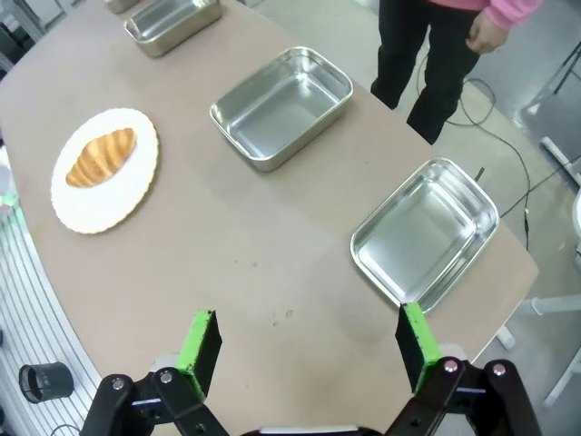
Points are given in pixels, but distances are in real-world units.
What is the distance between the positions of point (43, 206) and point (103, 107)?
216 millimetres

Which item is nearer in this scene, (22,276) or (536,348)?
(22,276)

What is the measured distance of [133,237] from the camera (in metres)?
0.45

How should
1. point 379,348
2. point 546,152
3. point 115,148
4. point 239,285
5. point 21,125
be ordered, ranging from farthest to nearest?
1. point 546,152
2. point 21,125
3. point 115,148
4. point 239,285
5. point 379,348

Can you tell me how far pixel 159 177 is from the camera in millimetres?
467

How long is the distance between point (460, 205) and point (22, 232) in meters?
0.94

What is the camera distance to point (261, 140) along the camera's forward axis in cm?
47.0

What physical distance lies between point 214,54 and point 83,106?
282mm

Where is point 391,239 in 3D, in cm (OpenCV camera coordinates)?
(13.3, 1.9, 41.7)

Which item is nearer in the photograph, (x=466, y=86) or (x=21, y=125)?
(x=21, y=125)

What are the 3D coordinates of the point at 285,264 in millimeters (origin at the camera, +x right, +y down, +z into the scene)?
(-7, 51, 421)

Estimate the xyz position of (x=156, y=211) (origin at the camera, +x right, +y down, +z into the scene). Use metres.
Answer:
(-0.197, -0.020, 0.453)

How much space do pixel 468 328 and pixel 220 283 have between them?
340mm

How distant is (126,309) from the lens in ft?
1.37

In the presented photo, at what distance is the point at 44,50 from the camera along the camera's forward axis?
60.1 cm

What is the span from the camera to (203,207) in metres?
0.45

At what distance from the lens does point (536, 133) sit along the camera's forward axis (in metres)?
1.40

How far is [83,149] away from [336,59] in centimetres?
153.5

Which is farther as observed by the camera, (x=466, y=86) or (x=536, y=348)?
(x=466, y=86)

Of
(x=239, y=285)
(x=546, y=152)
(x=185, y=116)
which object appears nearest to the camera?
(x=239, y=285)

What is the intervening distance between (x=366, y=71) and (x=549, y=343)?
1.68 meters

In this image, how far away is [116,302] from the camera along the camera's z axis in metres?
0.42

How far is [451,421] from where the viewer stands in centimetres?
109.2
